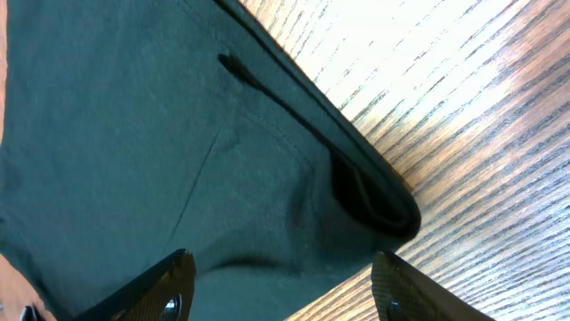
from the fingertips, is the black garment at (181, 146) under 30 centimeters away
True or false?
True.
